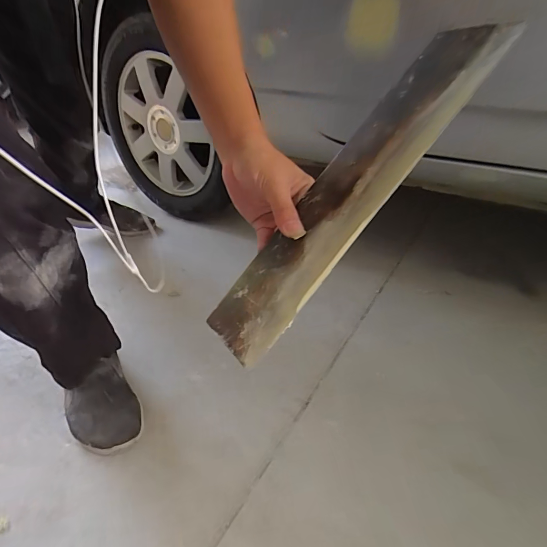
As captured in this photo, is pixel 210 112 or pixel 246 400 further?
pixel 246 400

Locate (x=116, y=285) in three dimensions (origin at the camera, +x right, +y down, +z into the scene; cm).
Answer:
(-37.8, 2.8, 86.8)

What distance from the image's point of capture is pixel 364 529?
480 mm

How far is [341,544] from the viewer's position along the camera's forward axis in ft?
1.488

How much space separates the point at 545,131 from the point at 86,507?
92.5 cm

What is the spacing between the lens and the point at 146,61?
100.3 centimetres

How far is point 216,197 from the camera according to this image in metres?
1.133

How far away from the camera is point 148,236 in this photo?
1118 mm

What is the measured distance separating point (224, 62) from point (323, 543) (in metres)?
0.577

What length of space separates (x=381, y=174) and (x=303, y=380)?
458 millimetres

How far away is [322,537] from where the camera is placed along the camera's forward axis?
457mm

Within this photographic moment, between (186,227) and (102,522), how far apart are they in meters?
0.820

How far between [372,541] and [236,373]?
35.0 cm

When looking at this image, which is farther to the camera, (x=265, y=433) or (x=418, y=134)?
(x=265, y=433)

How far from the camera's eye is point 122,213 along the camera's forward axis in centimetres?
112.4

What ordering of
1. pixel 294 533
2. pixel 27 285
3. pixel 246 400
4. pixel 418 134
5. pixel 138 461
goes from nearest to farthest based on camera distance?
pixel 418 134 → pixel 27 285 → pixel 294 533 → pixel 138 461 → pixel 246 400

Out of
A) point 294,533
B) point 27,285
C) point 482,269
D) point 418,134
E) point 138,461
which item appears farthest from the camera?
point 482,269

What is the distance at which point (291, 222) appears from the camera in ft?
1.082

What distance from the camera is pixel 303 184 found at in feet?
1.179

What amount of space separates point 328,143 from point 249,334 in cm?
52.1

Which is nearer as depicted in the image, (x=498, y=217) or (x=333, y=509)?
(x=333, y=509)

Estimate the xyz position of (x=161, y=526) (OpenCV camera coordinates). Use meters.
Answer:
(-0.144, 0.326, 0.464)

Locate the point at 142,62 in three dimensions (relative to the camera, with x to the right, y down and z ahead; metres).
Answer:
(-0.366, -0.590, 1.010)
